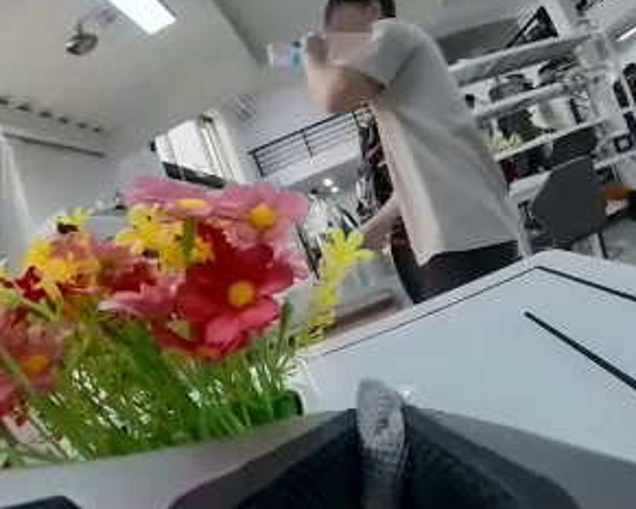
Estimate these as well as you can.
What's the camera depth reading for the surface at (543, 261)? Answer in m. -> 0.380 m.
Give the 3D distance separating the surface at (503, 210) and the surface at (239, 18). Answer in m. -> 2.929 m.
Quick one: depth of the surface at (444, 92)? Answer in m. -> 0.692 m.
What's the depth of the surface at (440, 352) in this frame? Answer in m. -> 0.298 m.
Tell me how far into the scene the surface at (239, 18) sits, measured from the camera. Answer in m. -> 2.544 m.
Which is the far one, the surface at (503, 210) or the surface at (184, 14)? -> The surface at (184, 14).
What is the depth value of the surface at (602, 160)? Answer in m. -> 2.308 m.
